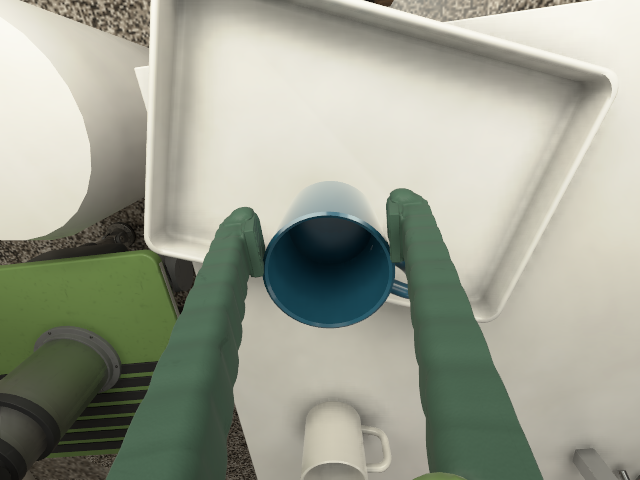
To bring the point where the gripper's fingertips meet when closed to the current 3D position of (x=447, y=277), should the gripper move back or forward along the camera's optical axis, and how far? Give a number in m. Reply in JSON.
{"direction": "back", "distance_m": 0.111}

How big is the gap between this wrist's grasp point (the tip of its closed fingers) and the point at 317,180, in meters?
0.148

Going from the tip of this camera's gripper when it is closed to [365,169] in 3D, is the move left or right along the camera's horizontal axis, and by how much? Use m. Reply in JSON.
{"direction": "right", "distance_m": 0.048}

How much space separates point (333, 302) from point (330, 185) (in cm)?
9.5

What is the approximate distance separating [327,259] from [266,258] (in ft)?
0.355

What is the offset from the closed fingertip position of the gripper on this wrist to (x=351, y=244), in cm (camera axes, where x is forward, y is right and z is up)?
(7.5, 2.7, -1.4)

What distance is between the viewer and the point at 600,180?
0.369 metres

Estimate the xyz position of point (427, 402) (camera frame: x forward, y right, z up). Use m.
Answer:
(0.078, 0.026, -0.039)

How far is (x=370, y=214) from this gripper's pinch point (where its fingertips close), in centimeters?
3.5

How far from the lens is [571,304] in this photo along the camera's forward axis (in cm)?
43.1

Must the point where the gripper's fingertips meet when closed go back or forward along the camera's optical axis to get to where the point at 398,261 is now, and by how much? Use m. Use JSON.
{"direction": "back", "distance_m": 0.031}

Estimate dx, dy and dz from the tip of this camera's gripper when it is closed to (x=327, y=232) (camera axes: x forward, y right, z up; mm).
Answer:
(72, 4, -2)

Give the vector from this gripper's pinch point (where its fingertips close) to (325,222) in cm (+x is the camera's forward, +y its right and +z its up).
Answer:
(6.8, 0.2, 0.7)

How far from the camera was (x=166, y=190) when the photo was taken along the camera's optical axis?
37.2 centimetres

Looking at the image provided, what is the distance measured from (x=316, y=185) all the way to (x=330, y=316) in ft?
0.358

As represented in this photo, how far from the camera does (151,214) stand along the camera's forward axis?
35.0cm

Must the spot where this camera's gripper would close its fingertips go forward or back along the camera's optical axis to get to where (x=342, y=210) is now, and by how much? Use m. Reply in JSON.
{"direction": "back", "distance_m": 0.025}

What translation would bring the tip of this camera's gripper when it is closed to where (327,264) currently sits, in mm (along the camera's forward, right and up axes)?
(85, 4, -33)

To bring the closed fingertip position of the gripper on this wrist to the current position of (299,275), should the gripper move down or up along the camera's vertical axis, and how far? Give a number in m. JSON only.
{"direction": "down", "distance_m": 0.040}

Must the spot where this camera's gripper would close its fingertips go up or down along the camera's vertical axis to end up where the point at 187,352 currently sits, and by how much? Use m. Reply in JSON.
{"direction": "down", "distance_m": 0.044}
